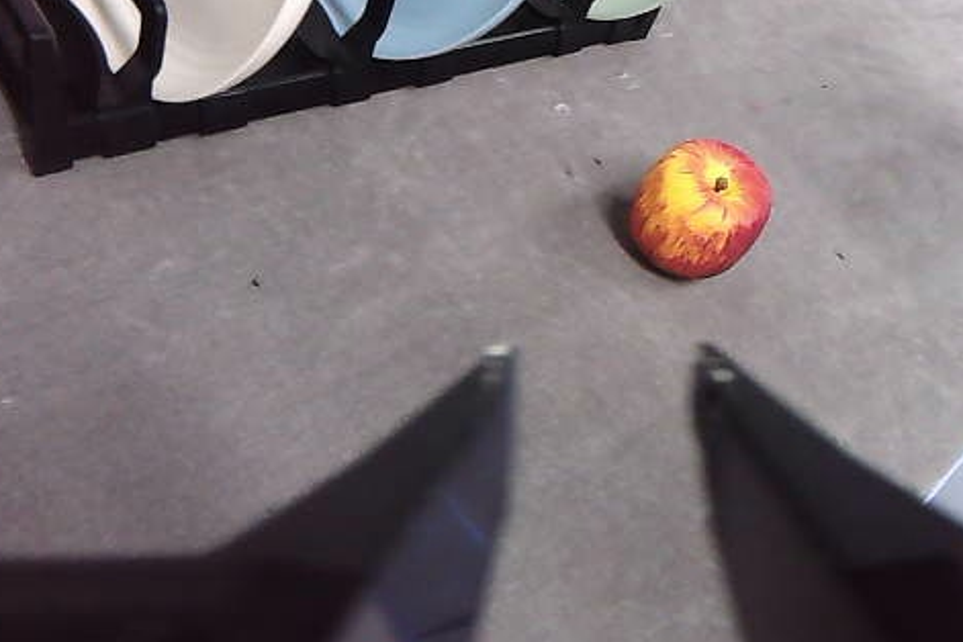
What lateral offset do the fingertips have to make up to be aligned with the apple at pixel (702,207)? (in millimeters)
right by 49 mm
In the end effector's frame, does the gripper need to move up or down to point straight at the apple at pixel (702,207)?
down
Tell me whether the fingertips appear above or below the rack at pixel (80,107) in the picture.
below
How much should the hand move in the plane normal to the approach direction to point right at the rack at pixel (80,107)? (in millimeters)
left by 231 mm, down by 38 mm
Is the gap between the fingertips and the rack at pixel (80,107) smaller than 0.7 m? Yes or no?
yes
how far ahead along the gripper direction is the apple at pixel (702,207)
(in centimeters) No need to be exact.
32 cm
